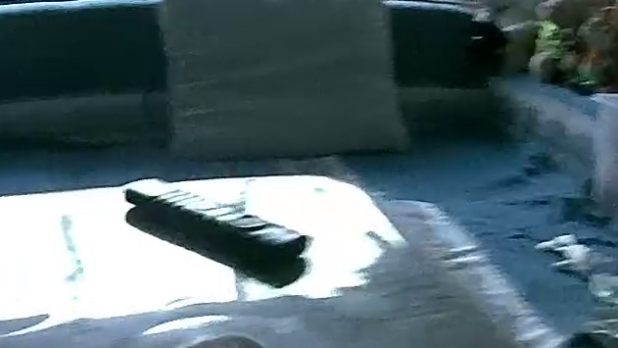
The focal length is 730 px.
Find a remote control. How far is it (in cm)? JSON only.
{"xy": [223, 226], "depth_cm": 51.3}
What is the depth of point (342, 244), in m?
0.521
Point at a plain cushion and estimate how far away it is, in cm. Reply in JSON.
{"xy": [272, 68], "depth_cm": 176.1}
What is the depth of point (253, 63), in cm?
175.8
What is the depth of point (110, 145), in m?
1.834
